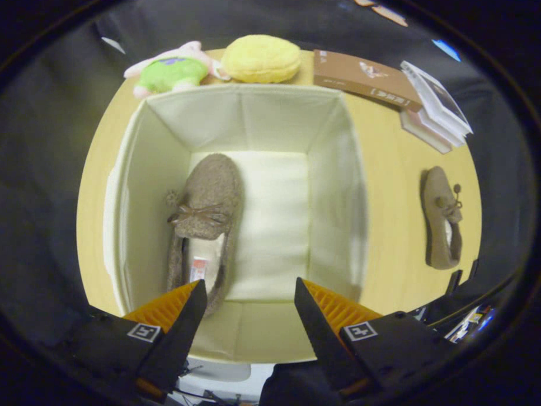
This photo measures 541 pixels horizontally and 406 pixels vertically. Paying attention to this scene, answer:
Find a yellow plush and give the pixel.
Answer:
(260,59)

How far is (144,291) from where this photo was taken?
14.1cm

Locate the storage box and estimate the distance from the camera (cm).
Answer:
(140,168), 14.7 cm

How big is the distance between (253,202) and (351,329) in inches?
9.41

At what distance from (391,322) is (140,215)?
0.684 feet

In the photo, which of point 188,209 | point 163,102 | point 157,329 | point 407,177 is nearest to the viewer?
point 157,329

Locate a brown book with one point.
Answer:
(363,77)

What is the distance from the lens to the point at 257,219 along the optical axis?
0.28 meters

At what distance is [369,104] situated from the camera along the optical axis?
1.153 ft

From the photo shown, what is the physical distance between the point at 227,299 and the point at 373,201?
1.007ft

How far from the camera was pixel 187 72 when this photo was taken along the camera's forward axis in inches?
9.54

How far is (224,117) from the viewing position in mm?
190

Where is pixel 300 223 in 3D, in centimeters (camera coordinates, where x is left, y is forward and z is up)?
(-4.5, 28.3, -3.5)

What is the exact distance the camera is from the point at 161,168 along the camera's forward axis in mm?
187

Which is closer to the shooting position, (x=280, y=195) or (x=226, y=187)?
(x=226, y=187)

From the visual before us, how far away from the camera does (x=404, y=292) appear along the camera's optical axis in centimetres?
29.0

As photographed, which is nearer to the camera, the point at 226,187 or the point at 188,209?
the point at 188,209

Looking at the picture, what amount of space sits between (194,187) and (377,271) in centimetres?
34.1

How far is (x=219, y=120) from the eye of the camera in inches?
7.66

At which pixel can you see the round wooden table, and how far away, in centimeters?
(393,226), 30.8 centimeters

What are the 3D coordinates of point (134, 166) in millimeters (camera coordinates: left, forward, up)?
(119, 138, 39)
